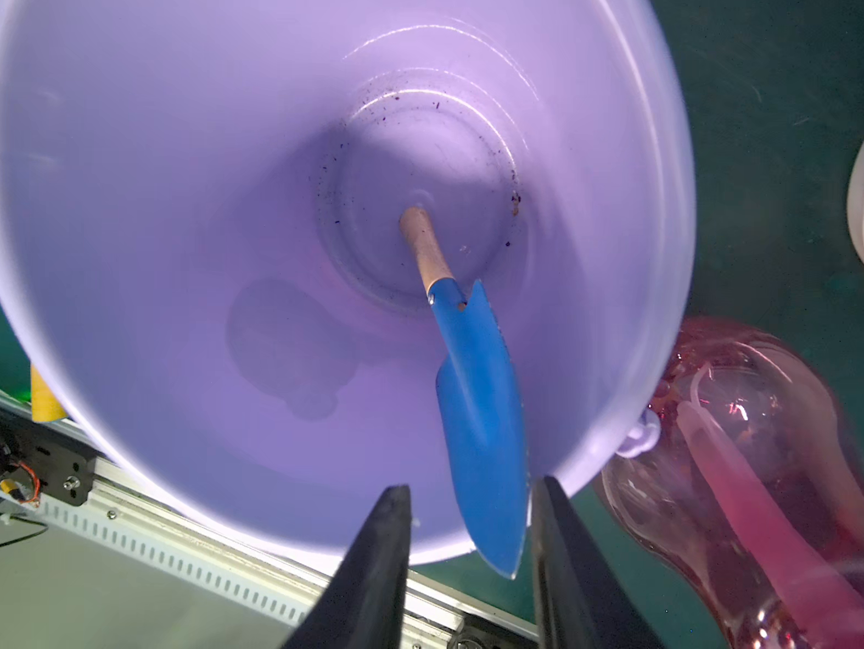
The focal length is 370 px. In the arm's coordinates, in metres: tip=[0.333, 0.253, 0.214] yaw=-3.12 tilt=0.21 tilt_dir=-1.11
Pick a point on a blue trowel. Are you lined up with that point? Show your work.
Blue trowel: at (480, 482)
Spot straight below the gripper: (480, 295)
Gap right in the picture ≈ 0.006 m
Gap up in the picture ≈ -0.013 m
Picture right, in the arm's axes = (cos(yaw), sin(yaw)) = (cos(-3.12), sin(-3.12)) = (-1.000, -0.022)
Picture up, in the arm's axes = (-sin(yaw), cos(yaw)) = (0.022, -1.000)
Move = gap right * picture right + gap up * picture up = 0.006 * (-1.000, -0.022) + (-0.013) * (0.022, -1.000) = (-0.006, 0.013) m
Target = tip + move = (0.333, 0.253) + (-0.006, 0.013) = (0.327, 0.266) m
Distance to move = sqrt((-0.006)^2 + 0.013^2) = 0.014 m
Lined up (within 0.02 m)? 0.014 < 0.02, so yes
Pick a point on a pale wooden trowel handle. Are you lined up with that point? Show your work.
Pale wooden trowel handle: at (418, 231)
Spot straight below the gripper: (480, 295)
Gap right in the picture ≈ -0.041 m
Gap up in the picture ≈ 0.049 m
Picture right, in the arm's axes = (cos(yaw), sin(yaw)) = (cos(-3.12), sin(-3.12)) = (-1.000, -0.022)
Picture up, in the arm's axes = (-sin(yaw), cos(yaw)) = (0.022, -1.000)
Move = gap right * picture right + gap up * picture up = -0.041 * (-1.000, -0.022) + 0.049 * (0.022, -1.000) = (0.042, -0.048) m
Target = tip + move = (0.333, 0.253) + (0.042, -0.048) = (0.375, 0.205) m
Distance to move = sqrt(0.042^2 + (-0.048)^2) = 0.064 m
Lined up (within 0.02 m)? 0.064 >= 0.02, so no
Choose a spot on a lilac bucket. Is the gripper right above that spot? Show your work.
Lilac bucket: at (202, 144)
Spot straight below the gripper: (480, 295)
Gap right in the picture ≈ -0.118 m
Gap up in the picture ≈ 0.091 m
Picture right, in the arm's axes = (cos(yaw), sin(yaw)) = (cos(-3.12), sin(-3.12)) = (-1.000, -0.022)
Picture up, in the arm's axes = (-sin(yaw), cos(yaw)) = (0.022, -1.000)
Move = gap right * picture right + gap up * picture up = -0.118 * (-1.000, -0.022) + 0.091 * (0.022, -1.000) = (0.120, -0.088) m
Target = tip + move = (0.333, 0.253) + (0.120, -0.088) = (0.453, 0.165) m
Distance to move = sqrt(0.120^2 + (-0.088)^2) = 0.149 m
Lined up (within 0.02 m)? 0.149 >= 0.02, so no
